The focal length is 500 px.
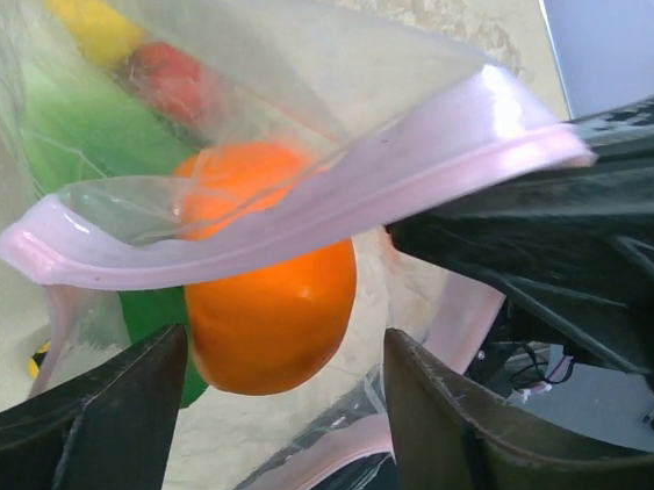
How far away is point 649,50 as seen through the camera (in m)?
0.619

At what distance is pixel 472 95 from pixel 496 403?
53mm

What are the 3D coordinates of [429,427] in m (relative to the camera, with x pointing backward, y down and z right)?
(-0.094, 0.034, 0.019)

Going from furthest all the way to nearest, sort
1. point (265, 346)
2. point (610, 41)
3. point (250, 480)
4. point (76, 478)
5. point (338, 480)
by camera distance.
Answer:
point (610, 41) > point (338, 480) > point (250, 480) > point (265, 346) > point (76, 478)

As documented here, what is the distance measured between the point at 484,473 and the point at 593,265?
0.050 m

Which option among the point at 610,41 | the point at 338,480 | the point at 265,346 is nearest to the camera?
the point at 265,346

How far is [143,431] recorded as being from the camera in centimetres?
10.6

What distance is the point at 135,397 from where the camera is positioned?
10.2 cm

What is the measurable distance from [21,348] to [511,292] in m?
0.296

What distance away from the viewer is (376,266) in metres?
0.459

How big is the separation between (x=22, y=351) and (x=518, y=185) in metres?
0.310

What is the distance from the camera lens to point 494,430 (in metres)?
0.075

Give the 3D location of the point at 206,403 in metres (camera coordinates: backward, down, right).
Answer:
(-0.362, 0.116, -0.089)

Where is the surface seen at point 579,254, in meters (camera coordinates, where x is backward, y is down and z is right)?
(-0.094, 0.002, 0.046)

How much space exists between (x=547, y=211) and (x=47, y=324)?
309mm

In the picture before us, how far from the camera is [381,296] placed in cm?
46.3

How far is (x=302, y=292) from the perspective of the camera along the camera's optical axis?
13.0 cm

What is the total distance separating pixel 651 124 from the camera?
0.275 feet

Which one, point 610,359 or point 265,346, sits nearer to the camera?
point 610,359

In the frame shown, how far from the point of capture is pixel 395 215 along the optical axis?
81 millimetres

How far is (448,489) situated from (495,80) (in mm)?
64

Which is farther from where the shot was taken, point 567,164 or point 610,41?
point 610,41

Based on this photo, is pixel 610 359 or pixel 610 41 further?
pixel 610 41
